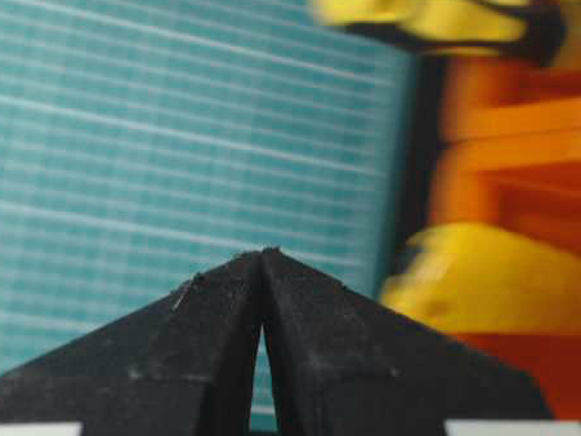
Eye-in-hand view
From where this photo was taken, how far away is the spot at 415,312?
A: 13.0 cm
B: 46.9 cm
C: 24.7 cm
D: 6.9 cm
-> C
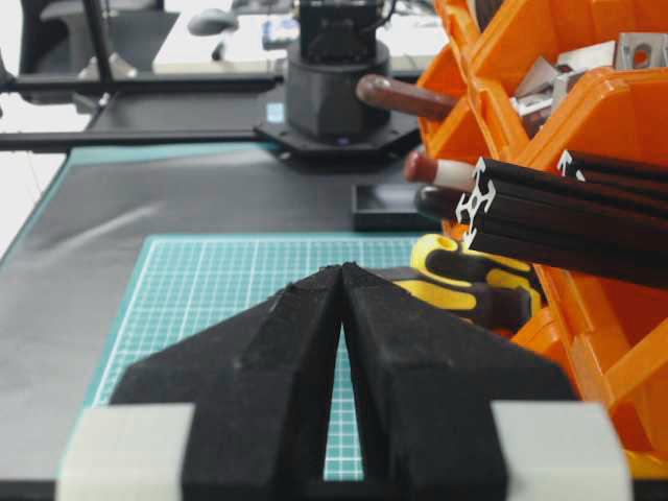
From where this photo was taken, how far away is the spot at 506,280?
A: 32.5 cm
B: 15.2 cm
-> A
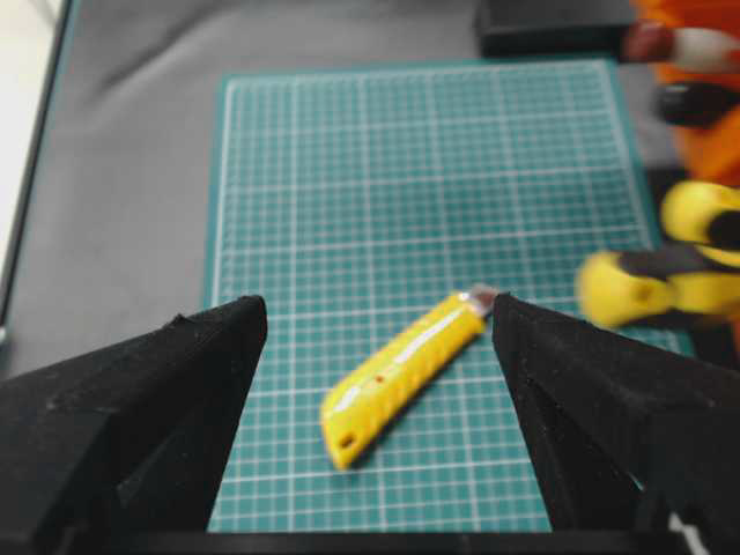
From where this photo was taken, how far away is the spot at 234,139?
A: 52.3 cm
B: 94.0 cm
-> A
